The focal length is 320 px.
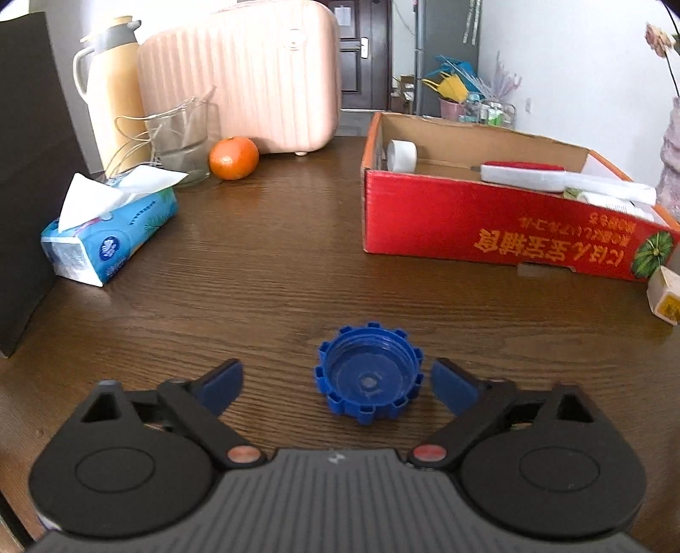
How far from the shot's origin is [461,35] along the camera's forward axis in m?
2.000

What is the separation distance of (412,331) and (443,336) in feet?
0.065

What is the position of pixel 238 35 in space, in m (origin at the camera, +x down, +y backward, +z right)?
(-0.323, -0.305, -0.129)

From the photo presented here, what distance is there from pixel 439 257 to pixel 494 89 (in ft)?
7.894

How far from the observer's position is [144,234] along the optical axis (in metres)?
0.273

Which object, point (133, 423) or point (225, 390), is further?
point (225, 390)

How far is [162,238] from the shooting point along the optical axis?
0.288 m

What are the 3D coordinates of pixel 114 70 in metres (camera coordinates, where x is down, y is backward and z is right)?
(-0.357, -0.340, -0.374)

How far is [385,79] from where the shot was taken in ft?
12.495

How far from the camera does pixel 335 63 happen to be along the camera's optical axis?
35.5 cm

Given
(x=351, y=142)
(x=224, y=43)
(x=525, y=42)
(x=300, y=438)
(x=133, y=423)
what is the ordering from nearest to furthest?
1. (x=133, y=423)
2. (x=300, y=438)
3. (x=224, y=43)
4. (x=351, y=142)
5. (x=525, y=42)

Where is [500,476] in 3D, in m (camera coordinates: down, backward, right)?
(0.038, -0.048, 0.032)

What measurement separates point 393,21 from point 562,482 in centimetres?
485.6

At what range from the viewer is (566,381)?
0.154 meters

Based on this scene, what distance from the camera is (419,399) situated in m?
0.158

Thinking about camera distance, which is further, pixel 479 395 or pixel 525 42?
pixel 525 42

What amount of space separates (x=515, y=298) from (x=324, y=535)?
21.9 centimetres

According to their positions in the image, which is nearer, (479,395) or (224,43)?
(479,395)

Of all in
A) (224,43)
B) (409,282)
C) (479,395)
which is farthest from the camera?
(224,43)

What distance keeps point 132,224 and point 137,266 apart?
0.041m

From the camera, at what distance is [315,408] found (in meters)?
0.157

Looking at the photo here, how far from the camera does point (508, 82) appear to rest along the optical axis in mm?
1589

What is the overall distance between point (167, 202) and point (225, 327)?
7.40 inches
